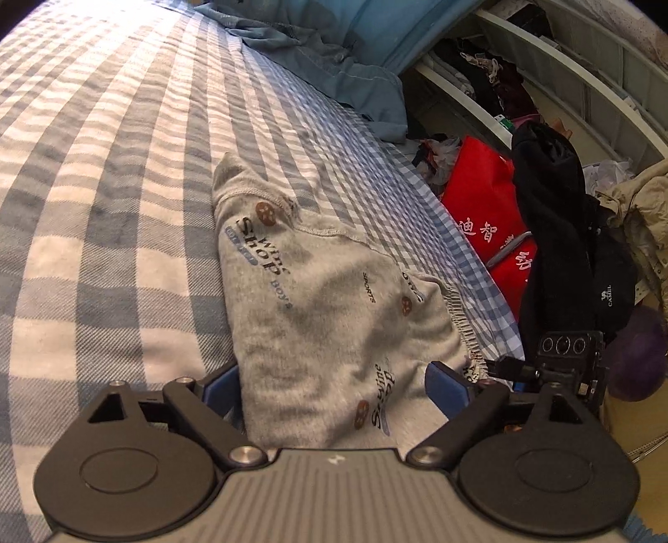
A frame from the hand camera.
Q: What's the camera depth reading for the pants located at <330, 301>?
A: 19.0 cm.
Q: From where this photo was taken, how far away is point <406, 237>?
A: 48.7 cm.
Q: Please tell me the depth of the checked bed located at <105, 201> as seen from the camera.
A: 14.2 cm.
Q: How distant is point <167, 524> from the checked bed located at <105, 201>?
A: 18.1 cm.
